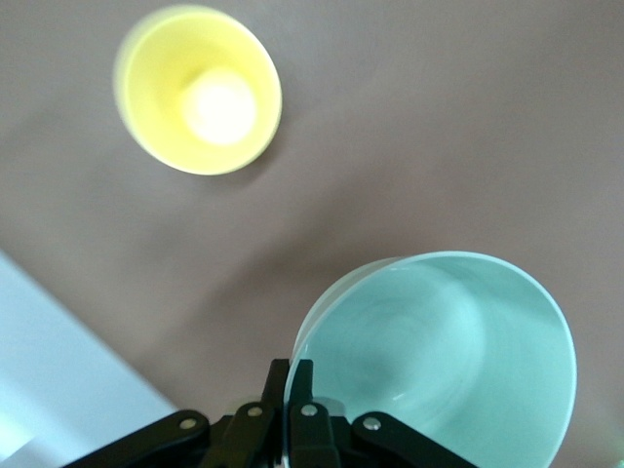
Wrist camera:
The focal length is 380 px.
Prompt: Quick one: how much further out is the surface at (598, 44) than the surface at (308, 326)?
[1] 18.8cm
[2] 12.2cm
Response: 2

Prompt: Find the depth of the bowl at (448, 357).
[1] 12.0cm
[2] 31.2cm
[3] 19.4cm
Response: 3

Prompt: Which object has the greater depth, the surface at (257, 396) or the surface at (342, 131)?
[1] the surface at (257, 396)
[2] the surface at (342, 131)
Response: 1

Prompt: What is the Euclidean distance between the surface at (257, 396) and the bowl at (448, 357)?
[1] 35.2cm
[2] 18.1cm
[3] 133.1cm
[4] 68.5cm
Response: 2

